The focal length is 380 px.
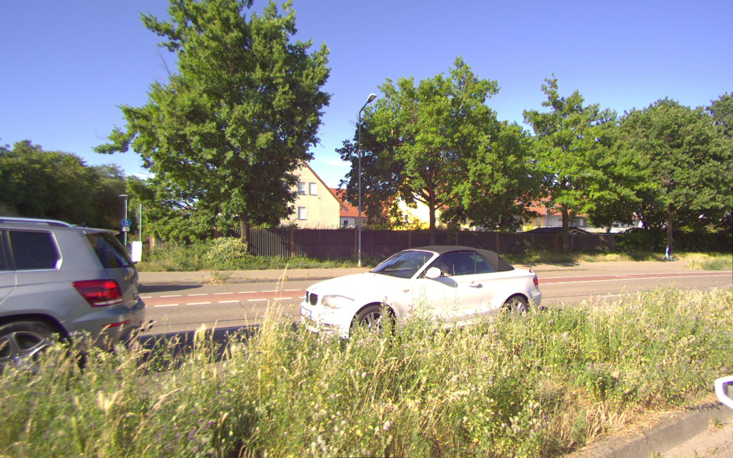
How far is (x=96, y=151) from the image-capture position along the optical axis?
17.4 metres

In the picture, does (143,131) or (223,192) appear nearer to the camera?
(143,131)

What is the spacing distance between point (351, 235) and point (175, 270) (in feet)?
33.2

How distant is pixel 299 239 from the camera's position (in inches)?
854

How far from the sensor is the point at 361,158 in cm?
2407

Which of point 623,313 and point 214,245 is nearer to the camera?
point 623,313

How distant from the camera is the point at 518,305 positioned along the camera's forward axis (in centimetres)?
640

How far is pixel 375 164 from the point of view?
20.2 metres

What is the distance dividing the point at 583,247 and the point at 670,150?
10056mm

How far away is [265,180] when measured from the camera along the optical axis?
18199 millimetres

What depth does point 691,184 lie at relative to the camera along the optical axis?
3036cm

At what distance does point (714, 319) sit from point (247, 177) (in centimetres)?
1653

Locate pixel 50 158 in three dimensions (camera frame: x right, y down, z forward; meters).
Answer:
(-32.83, -7.30, 38.78)

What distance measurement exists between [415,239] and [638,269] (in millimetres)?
12914

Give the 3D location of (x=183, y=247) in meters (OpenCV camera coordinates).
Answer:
(-9.77, 0.78, 19.80)

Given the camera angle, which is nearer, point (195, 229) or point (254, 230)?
point (195, 229)

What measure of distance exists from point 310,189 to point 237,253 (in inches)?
1001

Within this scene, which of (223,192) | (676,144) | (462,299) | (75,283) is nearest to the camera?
(75,283)

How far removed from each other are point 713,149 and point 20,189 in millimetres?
54353

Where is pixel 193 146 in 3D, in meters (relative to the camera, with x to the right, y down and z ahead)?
(-7.13, -3.34, 15.27)

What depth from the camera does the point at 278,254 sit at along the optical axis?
19.1m

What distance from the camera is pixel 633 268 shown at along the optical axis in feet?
73.5

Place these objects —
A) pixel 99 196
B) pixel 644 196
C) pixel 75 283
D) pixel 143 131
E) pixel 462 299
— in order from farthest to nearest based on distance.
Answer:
1. pixel 99 196
2. pixel 644 196
3. pixel 143 131
4. pixel 462 299
5. pixel 75 283
